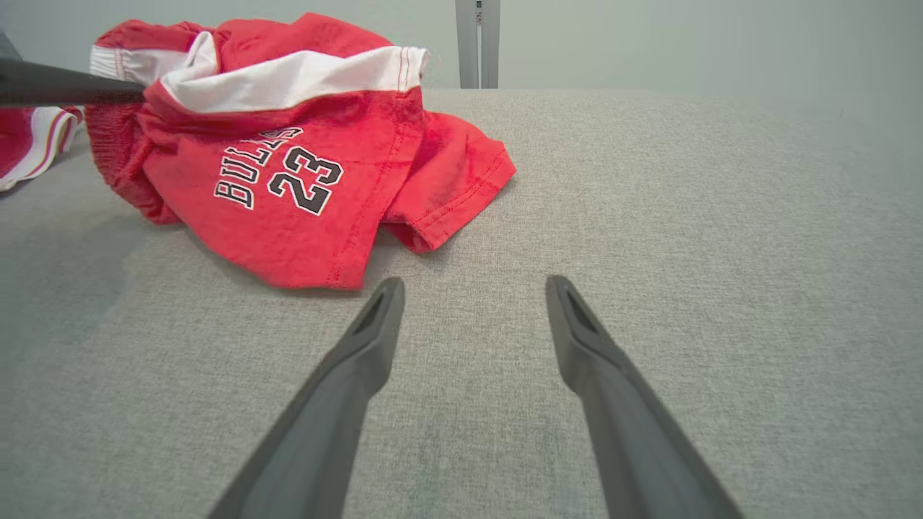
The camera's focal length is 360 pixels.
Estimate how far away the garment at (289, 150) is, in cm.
22.8
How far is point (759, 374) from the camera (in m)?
0.157
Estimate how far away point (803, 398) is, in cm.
15.0
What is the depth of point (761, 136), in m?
0.303
